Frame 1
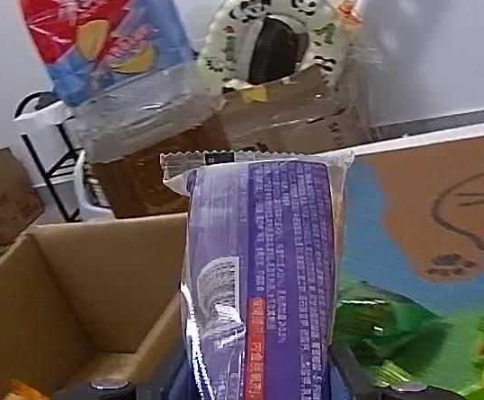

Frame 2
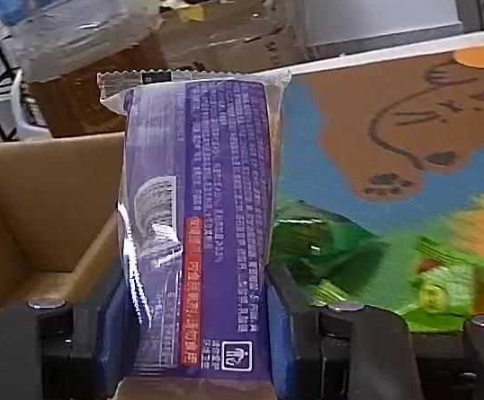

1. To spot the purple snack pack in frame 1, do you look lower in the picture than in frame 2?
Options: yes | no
yes
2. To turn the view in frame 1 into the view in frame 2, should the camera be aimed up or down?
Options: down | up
down
